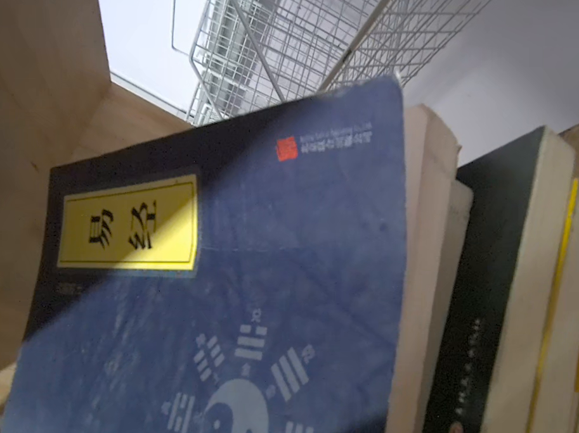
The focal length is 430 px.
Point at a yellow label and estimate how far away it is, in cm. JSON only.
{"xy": [130, 229], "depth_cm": 14.2}
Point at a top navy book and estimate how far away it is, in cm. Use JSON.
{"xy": [202, 390], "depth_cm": 11.0}
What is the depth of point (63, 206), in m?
0.167
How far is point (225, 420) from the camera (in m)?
0.101
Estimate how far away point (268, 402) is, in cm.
9.5
